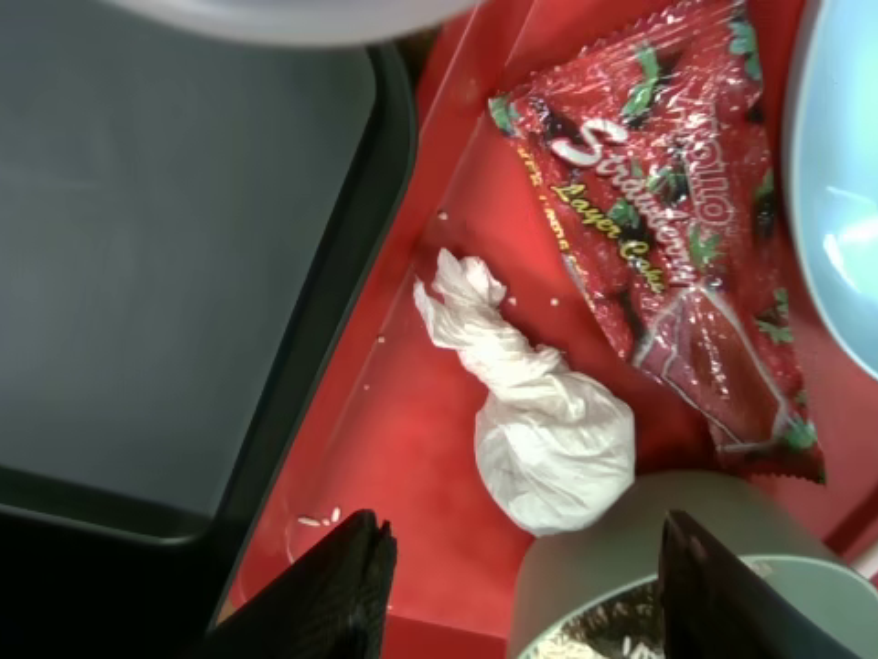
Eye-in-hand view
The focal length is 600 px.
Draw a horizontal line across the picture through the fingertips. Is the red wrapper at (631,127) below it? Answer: No.
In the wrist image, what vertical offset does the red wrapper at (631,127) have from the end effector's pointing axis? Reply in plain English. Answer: In the wrist view, the vertical jog that puts the tool tip in line with the red wrapper is 5.5 cm up.
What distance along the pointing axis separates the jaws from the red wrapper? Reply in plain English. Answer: The forward distance from the fingertips along the tool axis to the red wrapper is 6.6 cm.
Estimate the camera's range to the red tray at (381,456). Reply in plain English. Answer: Measured from the camera, the red tray is 17.6 cm away.
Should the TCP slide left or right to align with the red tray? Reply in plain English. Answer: The side of the gripper that the red tray is on is the left.
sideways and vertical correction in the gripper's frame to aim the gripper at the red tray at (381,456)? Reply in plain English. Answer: To center the red tray at (381,456) on the tool axis, the gripper moves 4.2 cm left and 3.9 cm down.
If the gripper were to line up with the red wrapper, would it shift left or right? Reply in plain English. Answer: In the photo, the red wrapper is found to the right of the gripper.
